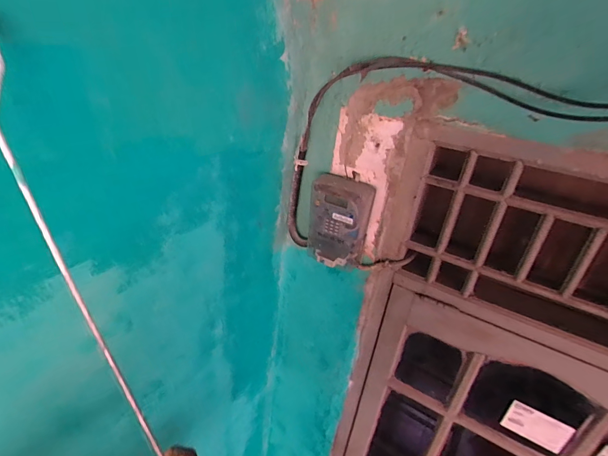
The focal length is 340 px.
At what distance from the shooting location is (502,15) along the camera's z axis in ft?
1.748

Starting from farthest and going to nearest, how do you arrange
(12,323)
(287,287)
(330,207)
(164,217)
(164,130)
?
(287,287), (330,207), (164,217), (164,130), (12,323)

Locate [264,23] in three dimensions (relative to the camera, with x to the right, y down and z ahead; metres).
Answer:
(-0.071, -0.365, 0.614)

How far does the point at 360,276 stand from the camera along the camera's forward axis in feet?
2.858

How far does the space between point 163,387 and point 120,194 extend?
0.452 meters

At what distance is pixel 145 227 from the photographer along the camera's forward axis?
0.552m

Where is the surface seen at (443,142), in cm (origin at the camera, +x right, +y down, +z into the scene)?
(27.9, -17.0, 68.6)

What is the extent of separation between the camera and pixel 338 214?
76.5cm

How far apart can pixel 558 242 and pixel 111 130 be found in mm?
848

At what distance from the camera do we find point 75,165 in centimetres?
43.1

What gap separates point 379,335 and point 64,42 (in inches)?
34.09

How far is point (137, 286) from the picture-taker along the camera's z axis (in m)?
0.580

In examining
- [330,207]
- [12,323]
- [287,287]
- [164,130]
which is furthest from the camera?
[287,287]

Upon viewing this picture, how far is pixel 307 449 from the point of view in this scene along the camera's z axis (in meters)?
1.292

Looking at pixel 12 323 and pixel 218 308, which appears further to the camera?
pixel 218 308

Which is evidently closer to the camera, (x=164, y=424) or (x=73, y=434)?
(x=73, y=434)

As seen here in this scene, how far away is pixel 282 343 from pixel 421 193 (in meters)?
0.679

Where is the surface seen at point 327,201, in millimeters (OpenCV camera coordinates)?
(53, -59, 769)

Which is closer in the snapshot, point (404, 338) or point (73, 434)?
point (73, 434)

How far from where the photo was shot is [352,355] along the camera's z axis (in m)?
1.004

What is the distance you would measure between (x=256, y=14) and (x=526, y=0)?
414 mm

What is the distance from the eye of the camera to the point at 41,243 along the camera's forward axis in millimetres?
424

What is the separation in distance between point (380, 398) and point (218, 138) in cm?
85.7
